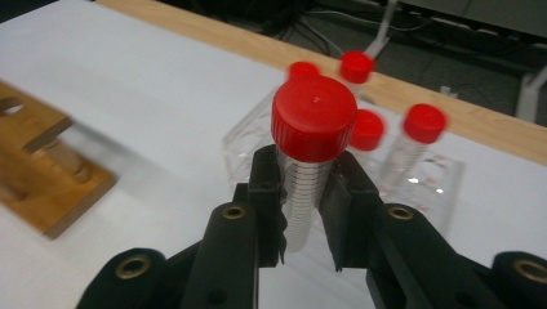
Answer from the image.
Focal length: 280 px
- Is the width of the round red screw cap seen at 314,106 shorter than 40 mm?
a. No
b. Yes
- b
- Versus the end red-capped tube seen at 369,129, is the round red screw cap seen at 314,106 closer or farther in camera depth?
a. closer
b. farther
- a
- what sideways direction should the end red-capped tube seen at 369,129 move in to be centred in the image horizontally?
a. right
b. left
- b
